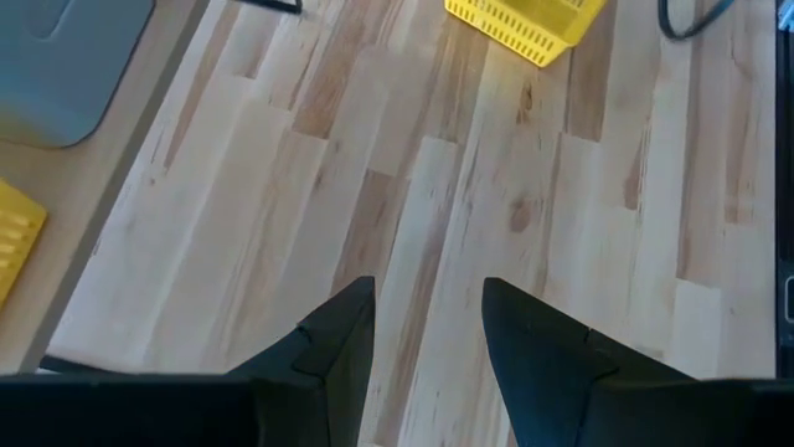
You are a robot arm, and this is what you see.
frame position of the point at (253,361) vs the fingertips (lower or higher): lower
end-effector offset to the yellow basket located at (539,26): 12.2 cm right / 10.5 cm up / 32.9 cm forward
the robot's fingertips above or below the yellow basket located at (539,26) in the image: below
